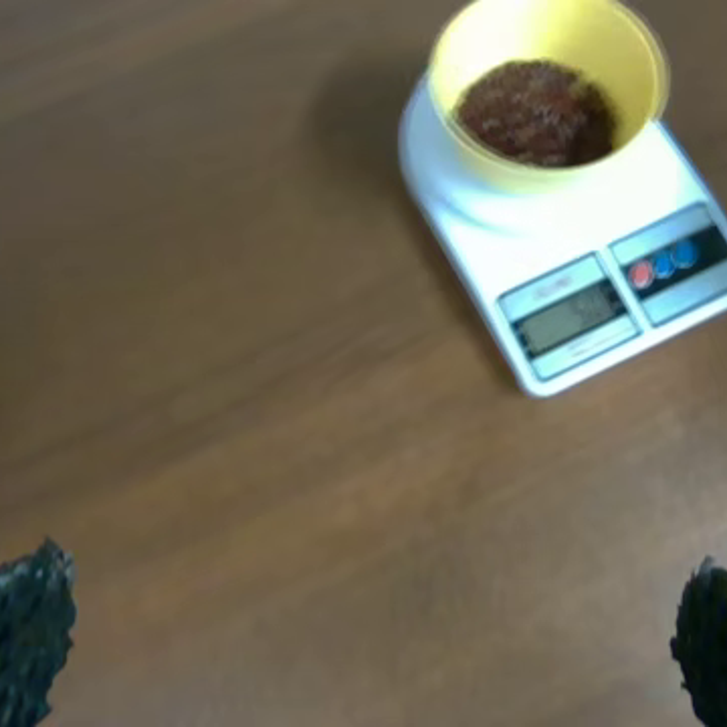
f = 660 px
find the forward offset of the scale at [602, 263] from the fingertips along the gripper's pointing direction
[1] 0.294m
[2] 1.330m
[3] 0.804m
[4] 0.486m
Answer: [1] 0.294m
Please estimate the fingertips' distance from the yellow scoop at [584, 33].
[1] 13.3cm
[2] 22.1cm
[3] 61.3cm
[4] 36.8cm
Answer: [4] 36.8cm
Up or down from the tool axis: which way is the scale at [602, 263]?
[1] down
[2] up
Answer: [1] down
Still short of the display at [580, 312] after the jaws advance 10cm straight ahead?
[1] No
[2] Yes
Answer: [2] Yes
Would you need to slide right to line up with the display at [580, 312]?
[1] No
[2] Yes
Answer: [2] Yes
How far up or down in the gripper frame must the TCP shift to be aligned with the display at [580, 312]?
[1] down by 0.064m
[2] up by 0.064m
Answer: [1] down by 0.064m
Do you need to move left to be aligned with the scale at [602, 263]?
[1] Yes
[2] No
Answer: [2] No
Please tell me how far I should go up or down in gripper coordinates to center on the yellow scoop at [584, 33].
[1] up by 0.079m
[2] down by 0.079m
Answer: [1] up by 0.079m
